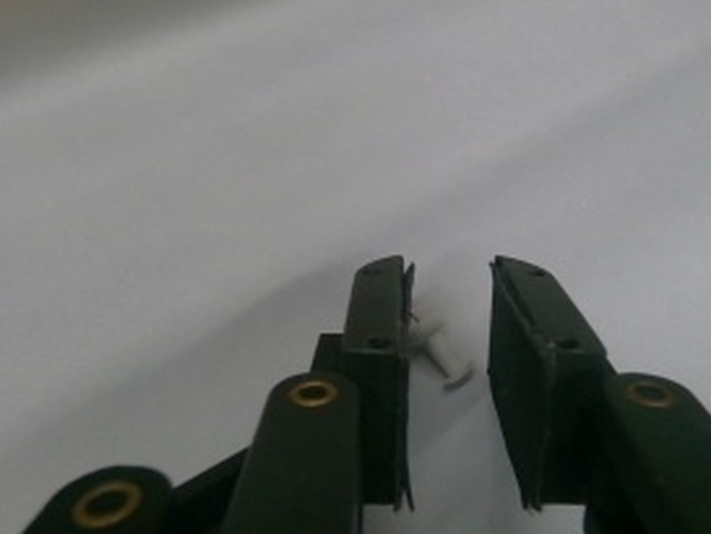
point 610,11 vs point 287,102 nearer - Point 287,102.
farther from camera (point 303,183 vs point 363,392) - Point 303,183.
farther object (point 227,345 | point 431,11) - Point 431,11.
camera-to-point 259,76 distance - 15 cm.
